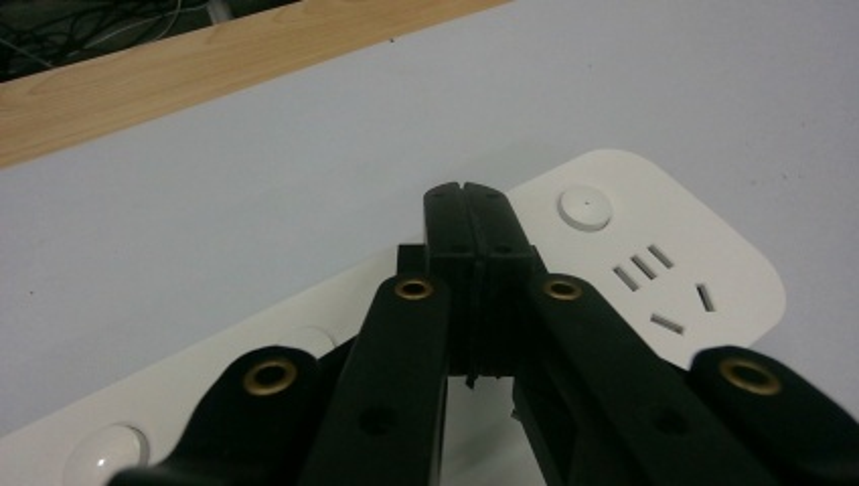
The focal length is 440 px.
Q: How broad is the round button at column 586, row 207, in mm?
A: Somewhere near 15 mm.
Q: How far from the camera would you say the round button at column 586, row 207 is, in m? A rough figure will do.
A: Maybe 0.12 m.
